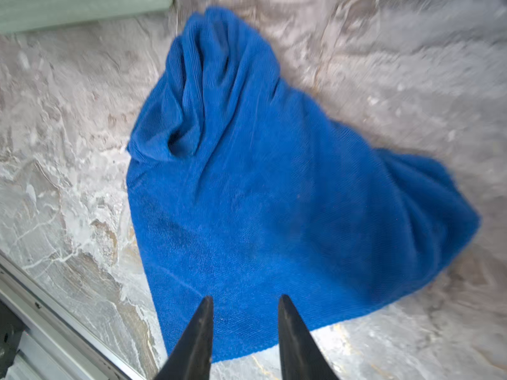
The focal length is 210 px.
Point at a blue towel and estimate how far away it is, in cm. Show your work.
Position in the image: (271, 207)
Endpoints: (132, 132), (375, 310)
Apparent size = √((375 - 132)² + (310 - 132)²) = 301 px
Physical size ≈ 22.0 cm
Distance = focal length · physical size / apparent size = 210 · 22.0 / 301 = 15.3 cm
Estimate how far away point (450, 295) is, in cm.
13.8
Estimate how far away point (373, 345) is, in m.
0.15
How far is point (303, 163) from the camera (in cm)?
14.1
